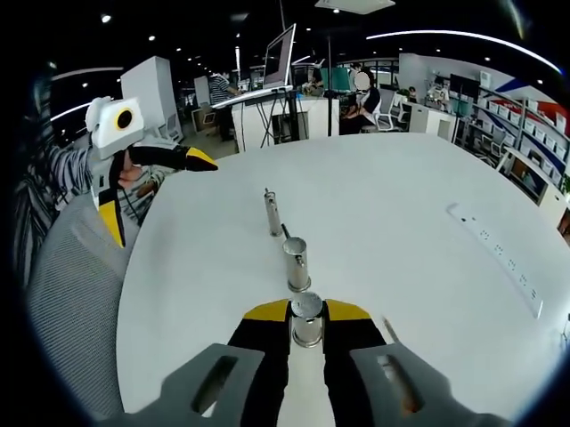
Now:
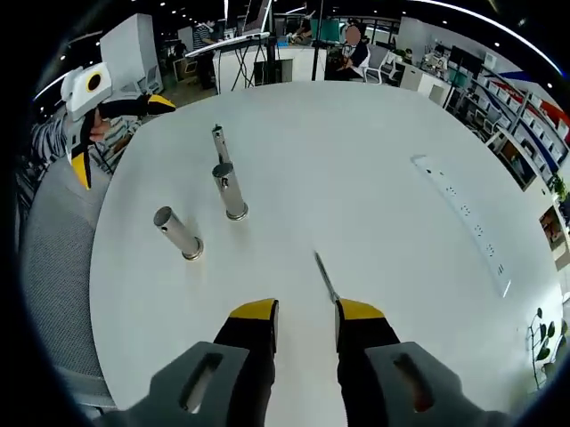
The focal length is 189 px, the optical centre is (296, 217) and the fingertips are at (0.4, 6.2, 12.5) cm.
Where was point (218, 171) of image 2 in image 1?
[291, 249]
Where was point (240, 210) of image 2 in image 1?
[304, 282]
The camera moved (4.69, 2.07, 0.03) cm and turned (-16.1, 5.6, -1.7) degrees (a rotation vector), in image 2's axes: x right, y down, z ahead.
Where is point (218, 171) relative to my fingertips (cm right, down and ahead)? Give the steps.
In image 1: (291, 249)
Lens distortion: too large to triangulate
Depth: about 14.9 cm
Right of the camera: about -6.7 cm
Down from the camera: about -4.0 cm
Offset = (right, down, depth) - fingertips = (-6.7, -4.0, 14.9) - (0.4, 6.2, 12.5) = (-7.1, -10.2, 2.4) cm
Would closing now pinch that exact spot? no
